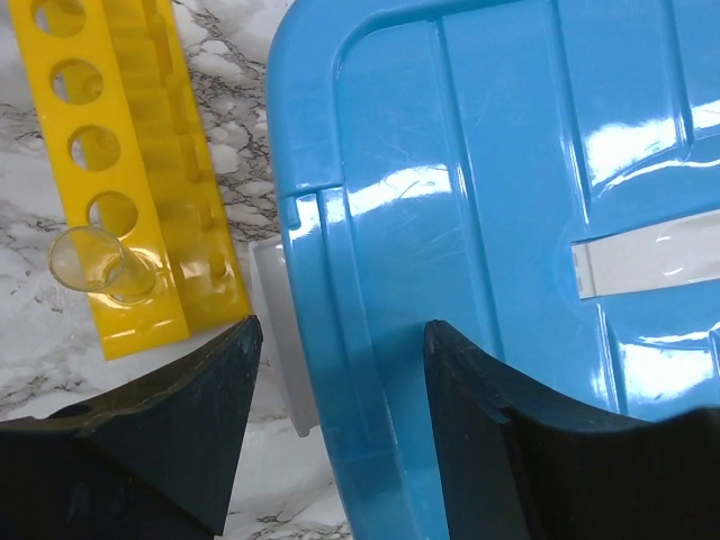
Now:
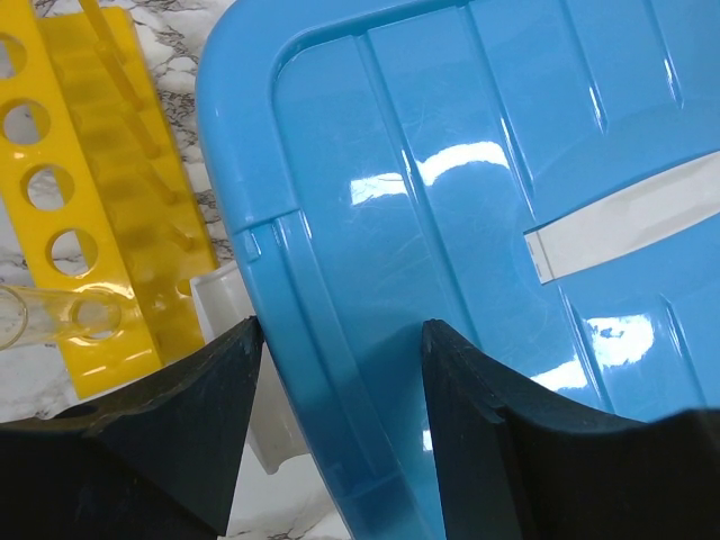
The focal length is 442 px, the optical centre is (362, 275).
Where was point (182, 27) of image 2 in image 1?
[219, 12]
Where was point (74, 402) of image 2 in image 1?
[76, 369]
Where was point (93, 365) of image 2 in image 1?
[123, 327]
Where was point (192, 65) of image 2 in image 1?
[225, 50]
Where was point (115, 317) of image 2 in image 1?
[147, 284]
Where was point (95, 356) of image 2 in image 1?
[125, 319]
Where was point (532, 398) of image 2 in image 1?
on the gripper
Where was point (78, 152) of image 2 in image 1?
[127, 117]
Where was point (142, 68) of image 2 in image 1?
[178, 45]
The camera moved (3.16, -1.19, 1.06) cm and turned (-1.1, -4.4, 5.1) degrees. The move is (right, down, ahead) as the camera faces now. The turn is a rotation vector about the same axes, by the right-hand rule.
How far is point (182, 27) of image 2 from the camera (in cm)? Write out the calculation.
Match in image 1: (219, 12)
Lens distortion: small
Without the rotation = (219, 12) rotated by (1.1, 4.4, -5.1) degrees = (232, 19)
Shift in x = 232 − 182 = 50 px
Pixels from centre = 232 − 362 = -130 px
Depth = (focal length × move right − pixels from centre × move ahead) ÷ shift = (442 × 3.16 − (-130) × 1.06) ÷ 50 = (1396.72 − (-137.8)) ÷ 50 = 1534.52 ÷ 50 = 30.7 cm
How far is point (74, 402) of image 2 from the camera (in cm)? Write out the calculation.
Match in image 1: (76, 369)
Lens distortion: small
Without the rotation = (76, 369) rotated by (1.1, 4.4, -5.1) degrees = (131, 379)
Shift in x = 131 − 74 = 57 px
Pixels from centre = 131 − 362 = -231 px
Depth = (focal length × move right − pixels from centre × move ahead) ÷ shift = (442 × 3.16 − (-231) × 1.06) ÷ 57 = (1396.72 − (-244.86)) ÷ 57 = 1641.58 ÷ 57 = 28.8 cm
